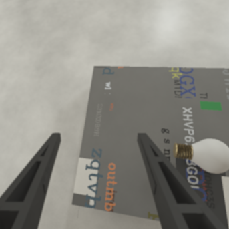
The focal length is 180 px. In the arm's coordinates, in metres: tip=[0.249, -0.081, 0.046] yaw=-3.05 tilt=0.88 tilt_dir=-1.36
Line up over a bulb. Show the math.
Bulb: at (206, 155)
Going straight down, the gripper lands at: (107, 150)
Error right in the picture ≈ 0.074 m
Error up in the picture ≈ -0.009 m
Picture right, in the arm's axes = (cos(yaw), sin(yaw)) = (cos(-3.05), sin(-3.05)) = (-0.996, -0.091)
Picture up, in the arm's axes = (-sin(yaw), cos(yaw)) = (0.091, -0.996)
Move = error right * picture right + error up * picture up = 0.074 * (-0.996, -0.091) + (-0.009) * (0.091, -0.996) = (-0.075, 0.002) m
Target = tip + move = (0.249, -0.081) + (-0.075, 0.002) = (0.174, -0.079) m
Length of the move = sqrt((-0.075)^2 + 0.002^2) = 0.075 m
Lined up to begin with (within 0.02 m)? 0.075 >= 0.02, so no
